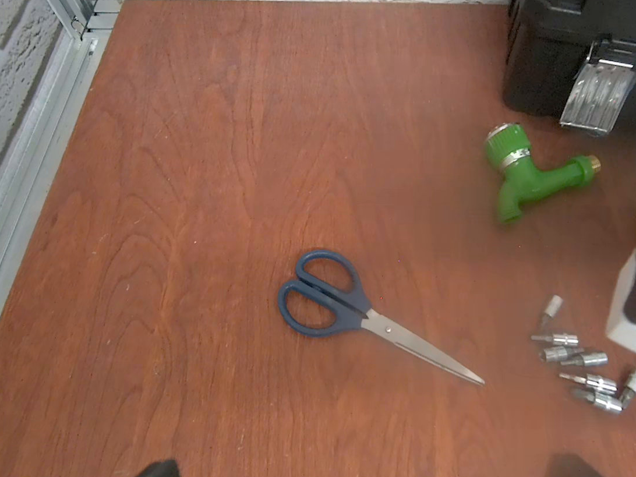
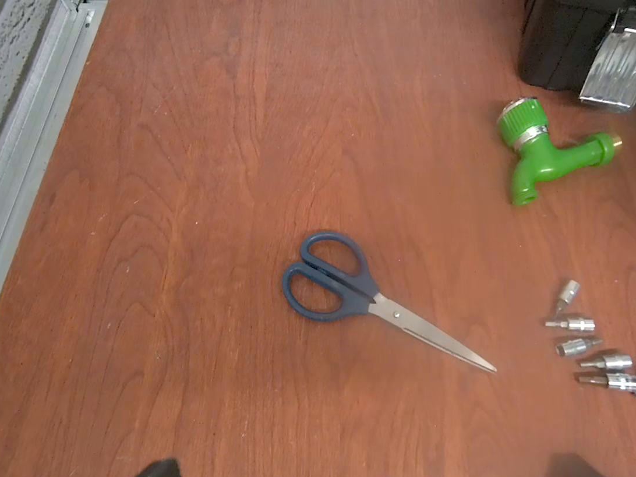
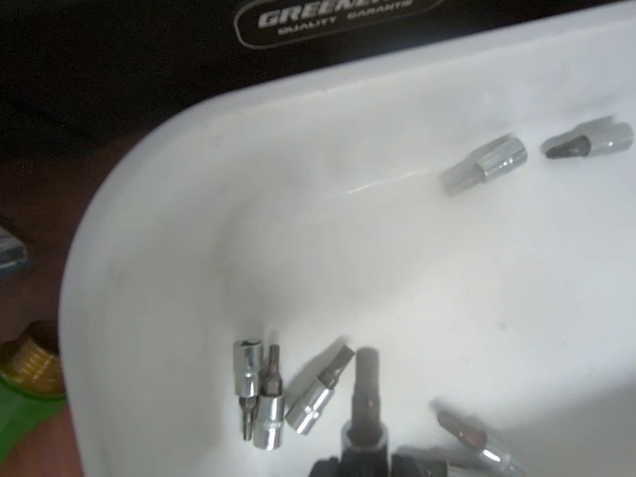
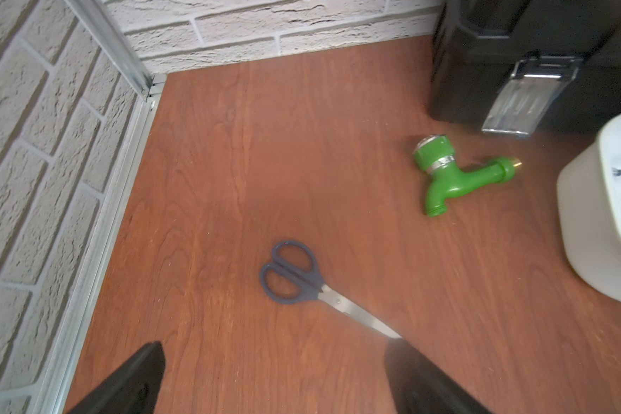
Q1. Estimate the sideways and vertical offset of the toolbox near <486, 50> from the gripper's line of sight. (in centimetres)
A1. Translate 19.7 centimetres right and 11.5 centimetres up.

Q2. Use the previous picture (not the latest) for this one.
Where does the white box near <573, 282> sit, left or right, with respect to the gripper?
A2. Confirmed: right.

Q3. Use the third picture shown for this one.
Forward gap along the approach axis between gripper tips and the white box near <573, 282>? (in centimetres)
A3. 7.7 centimetres from the fingertips.

